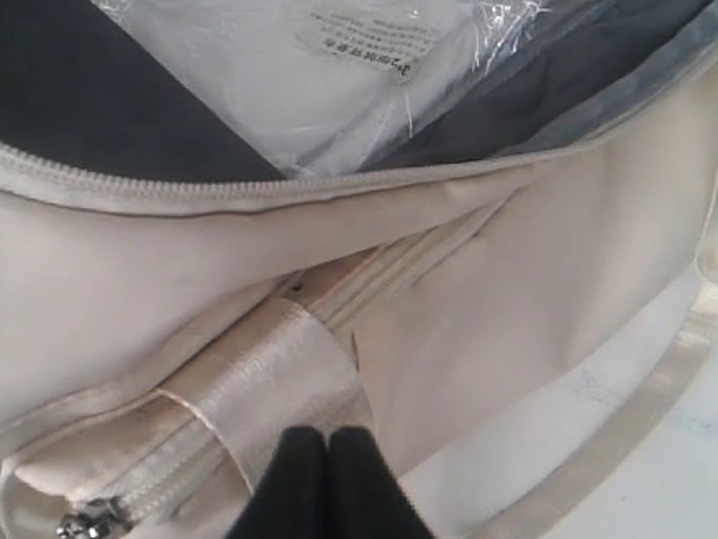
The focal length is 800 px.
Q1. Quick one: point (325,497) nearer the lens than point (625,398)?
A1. Yes

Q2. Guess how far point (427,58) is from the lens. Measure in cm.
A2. 36.9

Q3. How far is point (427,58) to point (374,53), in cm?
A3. 2.4

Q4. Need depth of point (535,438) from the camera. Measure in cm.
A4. 33.9

